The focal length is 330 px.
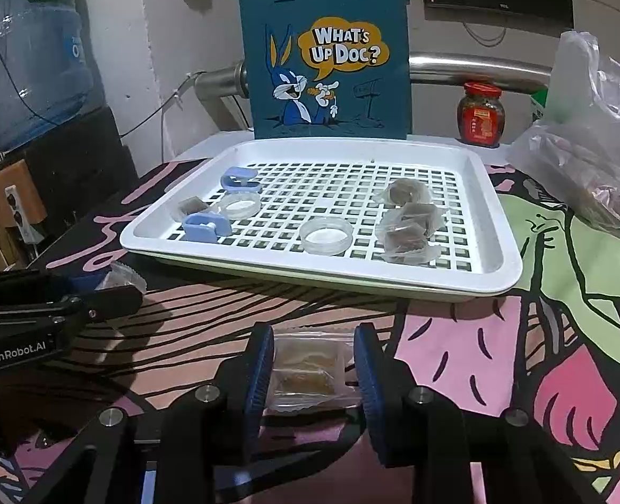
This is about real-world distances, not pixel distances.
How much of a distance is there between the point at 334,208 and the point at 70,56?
0.517m

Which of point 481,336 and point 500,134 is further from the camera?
point 500,134

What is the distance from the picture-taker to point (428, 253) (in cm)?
20.5

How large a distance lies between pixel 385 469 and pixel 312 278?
115 millimetres

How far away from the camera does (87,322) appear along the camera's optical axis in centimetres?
14.5

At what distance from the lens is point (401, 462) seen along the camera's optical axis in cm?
6.5

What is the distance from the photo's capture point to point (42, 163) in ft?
1.202

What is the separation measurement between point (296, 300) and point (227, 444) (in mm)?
160

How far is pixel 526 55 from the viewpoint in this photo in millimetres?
1096

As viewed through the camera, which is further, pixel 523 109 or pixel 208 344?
pixel 523 109

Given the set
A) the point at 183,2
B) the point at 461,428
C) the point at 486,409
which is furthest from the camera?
the point at 183,2

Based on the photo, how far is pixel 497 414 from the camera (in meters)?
0.134

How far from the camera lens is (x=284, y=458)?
5.28 inches

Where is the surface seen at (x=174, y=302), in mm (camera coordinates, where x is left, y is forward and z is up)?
(103, 233, -39)

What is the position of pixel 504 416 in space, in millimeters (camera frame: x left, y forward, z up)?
(-50, 66, -43)

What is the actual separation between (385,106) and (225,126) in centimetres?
43.3

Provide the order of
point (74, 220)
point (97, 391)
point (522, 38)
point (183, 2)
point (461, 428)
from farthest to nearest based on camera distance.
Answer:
point (522, 38)
point (183, 2)
point (74, 220)
point (97, 391)
point (461, 428)

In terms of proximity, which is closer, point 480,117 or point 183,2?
point 480,117

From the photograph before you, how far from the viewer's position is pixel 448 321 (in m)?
0.193

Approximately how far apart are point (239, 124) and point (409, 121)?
490 mm

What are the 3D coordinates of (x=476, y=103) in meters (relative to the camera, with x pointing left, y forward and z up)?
(-0.264, 0.430, 0.234)

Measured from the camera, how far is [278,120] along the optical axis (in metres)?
0.513

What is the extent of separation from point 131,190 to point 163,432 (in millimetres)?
465
